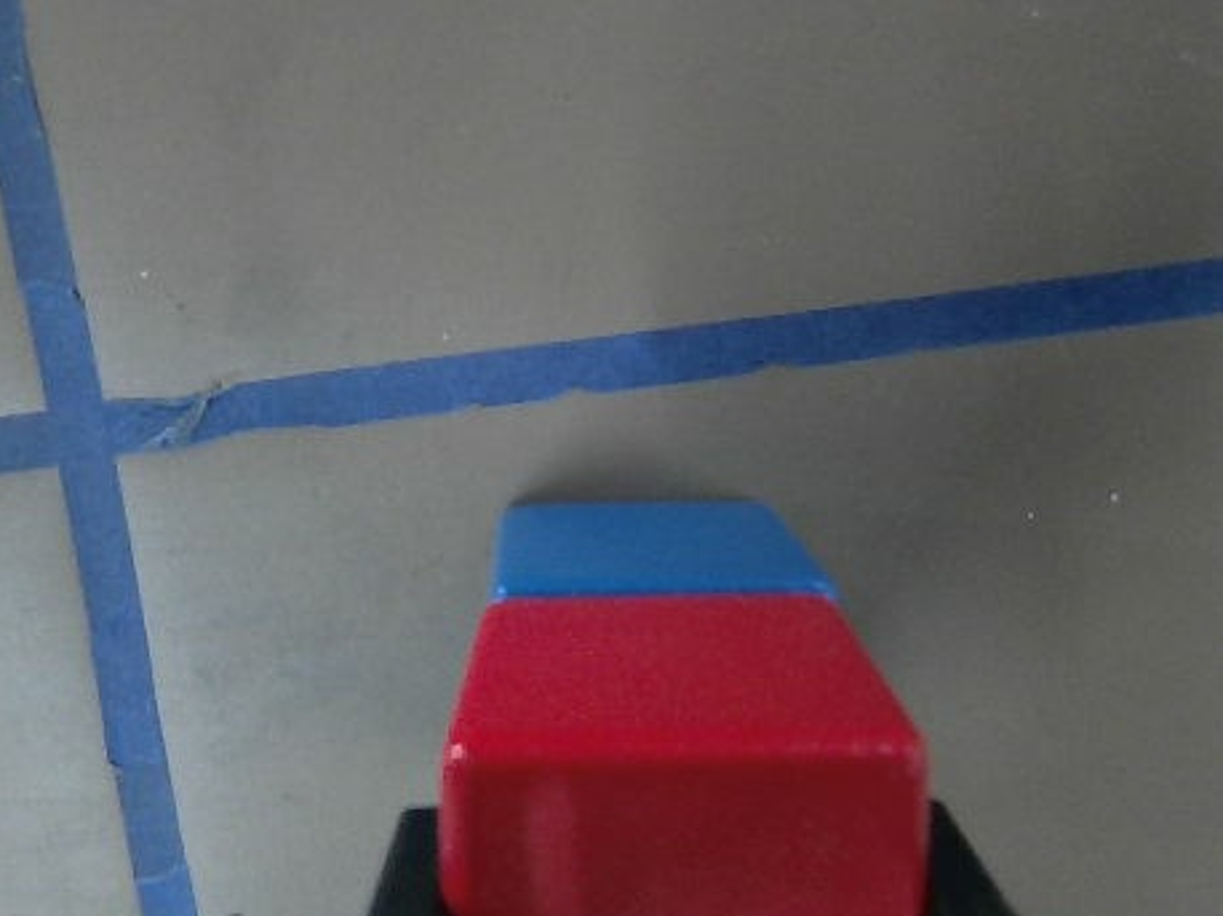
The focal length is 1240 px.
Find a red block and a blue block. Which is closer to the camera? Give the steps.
Red block: pixel (687, 781), depth ≈ 13.2 cm
Blue block: pixel (562, 548), depth ≈ 19.4 cm
Compare the depths: 13.2 < 19.4
Closer to the camera: red block
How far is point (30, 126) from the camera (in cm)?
20.8
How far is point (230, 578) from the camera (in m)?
0.222
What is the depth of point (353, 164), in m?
0.211
